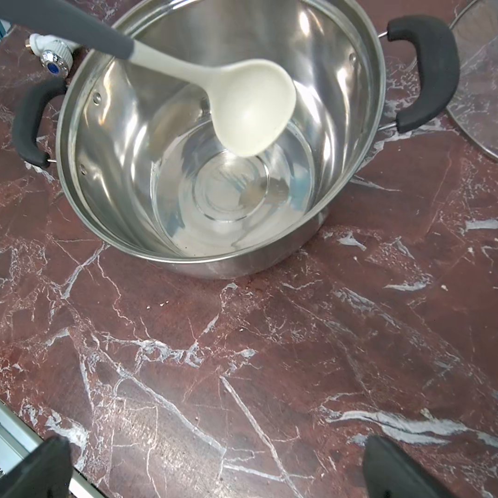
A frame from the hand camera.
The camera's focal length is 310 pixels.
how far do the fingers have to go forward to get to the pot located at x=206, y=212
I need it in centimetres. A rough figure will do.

28 centimetres.

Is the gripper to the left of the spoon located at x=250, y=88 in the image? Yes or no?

Yes.

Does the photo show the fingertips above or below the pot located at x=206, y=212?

Below.

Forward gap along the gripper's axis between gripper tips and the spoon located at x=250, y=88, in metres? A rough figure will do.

0.25 metres.

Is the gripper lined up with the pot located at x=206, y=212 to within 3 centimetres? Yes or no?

Yes.

